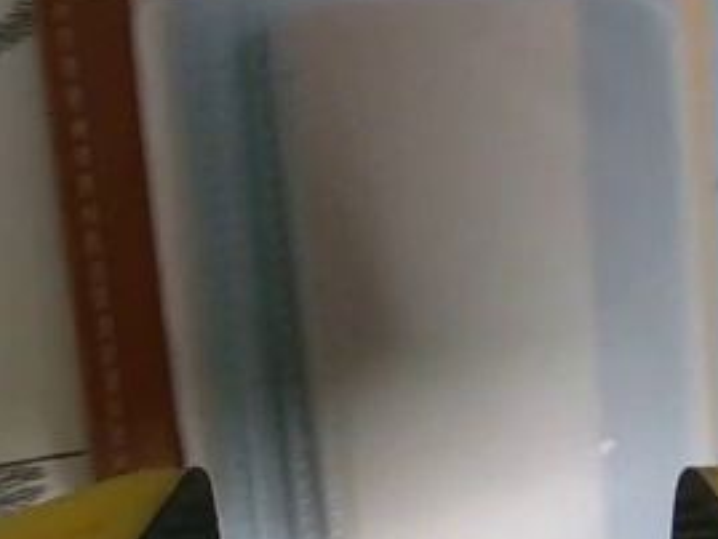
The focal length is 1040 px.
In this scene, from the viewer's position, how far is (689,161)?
0.420ft

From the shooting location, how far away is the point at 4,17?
10.6 cm

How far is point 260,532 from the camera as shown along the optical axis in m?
0.118

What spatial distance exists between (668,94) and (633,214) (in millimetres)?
16

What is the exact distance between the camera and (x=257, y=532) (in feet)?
0.387

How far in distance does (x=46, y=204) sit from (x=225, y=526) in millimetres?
39

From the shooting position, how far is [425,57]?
0.369ft

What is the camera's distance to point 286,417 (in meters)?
0.116

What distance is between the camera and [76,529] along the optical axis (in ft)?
0.274

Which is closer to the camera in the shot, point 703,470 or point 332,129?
point 703,470

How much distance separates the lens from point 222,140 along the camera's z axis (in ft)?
0.354

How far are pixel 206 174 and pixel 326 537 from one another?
0.043 meters

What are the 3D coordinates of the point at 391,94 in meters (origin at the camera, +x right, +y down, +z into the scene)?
(0.004, -0.019, 0.112)

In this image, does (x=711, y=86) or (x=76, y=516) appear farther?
(x=711, y=86)

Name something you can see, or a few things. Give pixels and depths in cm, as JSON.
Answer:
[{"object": "pale card", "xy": [444, 268], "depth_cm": 11.8}]

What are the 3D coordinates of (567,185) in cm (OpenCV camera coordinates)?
(2.5, -1.0, 12.2)
